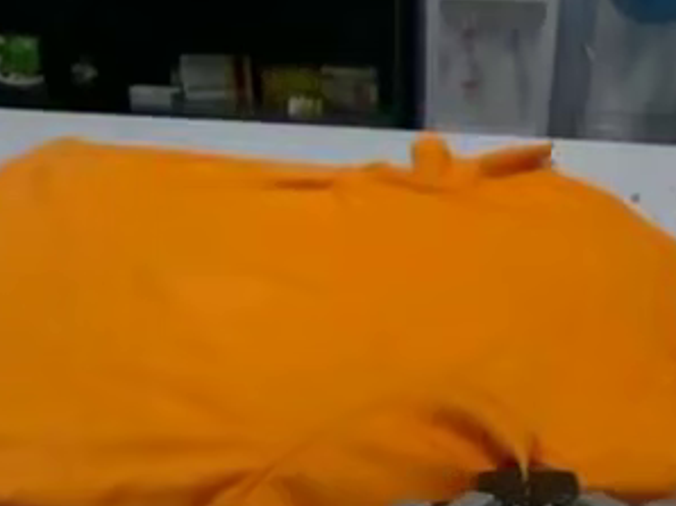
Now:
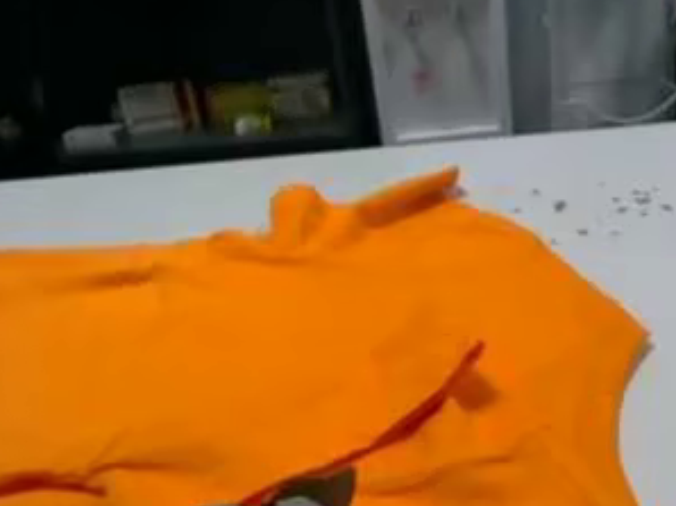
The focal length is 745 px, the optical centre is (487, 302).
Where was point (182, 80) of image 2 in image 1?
[242, 56]
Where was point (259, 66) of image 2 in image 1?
[315, 54]
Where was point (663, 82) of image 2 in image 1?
out of view
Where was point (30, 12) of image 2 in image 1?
out of view
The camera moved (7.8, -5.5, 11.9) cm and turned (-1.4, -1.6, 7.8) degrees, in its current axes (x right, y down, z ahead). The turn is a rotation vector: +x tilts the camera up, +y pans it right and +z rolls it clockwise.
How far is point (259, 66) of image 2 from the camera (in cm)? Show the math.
Match in image 1: (315, 54)
Lens distortion: small
Without the rotation = (315, 54) rotated by (1.4, 1.6, -7.8) degrees = (302, 60)
Shift in x = 302 − 259 = 43 px
Pixels from centre = 302 − 487 = -185 px
Depth = (focal length × move right − pixels from centre × move ahead) ÷ shift = (745 × 7.8 − (-185) × 11.9) ÷ 43 = (5811 − (-2201.5)) ÷ 43 = 8012.5 ÷ 43 = 186.3 cm
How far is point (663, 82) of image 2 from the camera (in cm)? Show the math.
Match in image 1: out of view, so can't triangulate
Depth ≈ 197.4 cm
